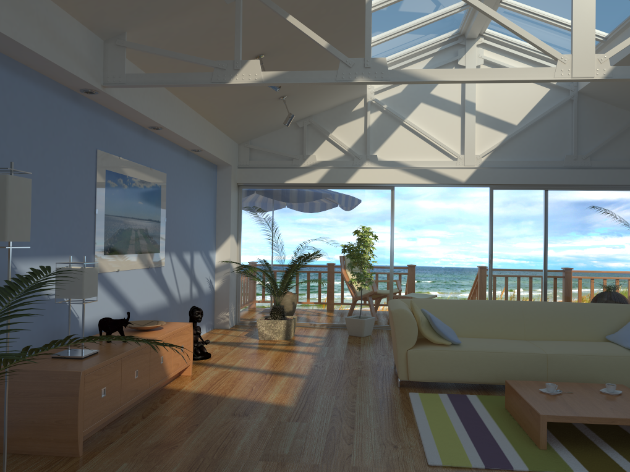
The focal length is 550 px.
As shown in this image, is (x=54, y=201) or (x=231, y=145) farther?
(x=231, y=145)

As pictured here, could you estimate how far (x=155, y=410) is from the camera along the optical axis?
3763 mm

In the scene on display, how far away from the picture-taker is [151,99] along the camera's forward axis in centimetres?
466

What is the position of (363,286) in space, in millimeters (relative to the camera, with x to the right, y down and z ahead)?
(609, 636, 6921)

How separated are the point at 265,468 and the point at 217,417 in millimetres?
907

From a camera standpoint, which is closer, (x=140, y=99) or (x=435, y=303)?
(x=140, y=99)

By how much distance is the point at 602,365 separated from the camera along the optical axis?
4243 millimetres

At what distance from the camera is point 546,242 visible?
7.34 metres

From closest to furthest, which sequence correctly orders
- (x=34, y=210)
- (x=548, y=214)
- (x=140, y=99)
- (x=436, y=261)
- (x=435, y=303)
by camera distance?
(x=34, y=210) → (x=140, y=99) → (x=435, y=303) → (x=548, y=214) → (x=436, y=261)

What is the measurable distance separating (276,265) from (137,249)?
3.06 meters

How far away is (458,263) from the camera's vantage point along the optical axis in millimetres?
13868

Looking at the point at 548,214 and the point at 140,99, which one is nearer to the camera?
the point at 140,99

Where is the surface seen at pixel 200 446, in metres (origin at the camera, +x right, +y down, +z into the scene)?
(-0.65, 1.20, 3.12)

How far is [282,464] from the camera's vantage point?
287 cm

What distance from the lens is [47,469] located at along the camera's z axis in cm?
277

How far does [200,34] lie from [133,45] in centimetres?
61

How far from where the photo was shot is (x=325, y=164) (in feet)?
25.0

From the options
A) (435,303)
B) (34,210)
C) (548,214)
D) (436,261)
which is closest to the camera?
(34,210)

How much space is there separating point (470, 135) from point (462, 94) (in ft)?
1.92

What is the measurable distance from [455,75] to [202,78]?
5.55ft

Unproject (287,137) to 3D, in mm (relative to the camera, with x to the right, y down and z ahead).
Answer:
(-393, -1391, 7733)

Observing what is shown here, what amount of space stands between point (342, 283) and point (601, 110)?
165 inches

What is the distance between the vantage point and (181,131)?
5.41 metres
